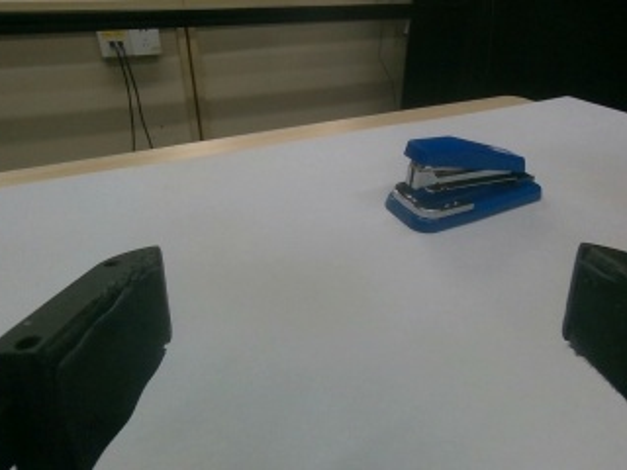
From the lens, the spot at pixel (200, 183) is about 38.4 cm away.
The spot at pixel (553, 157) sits 44.1 cm from the camera.
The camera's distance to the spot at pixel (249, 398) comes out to 19.9 cm.
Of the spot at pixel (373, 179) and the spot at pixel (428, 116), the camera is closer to the spot at pixel (373, 179).
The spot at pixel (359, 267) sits 28.2 cm from the camera.
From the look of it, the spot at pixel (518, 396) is 19.9 cm from the camera.
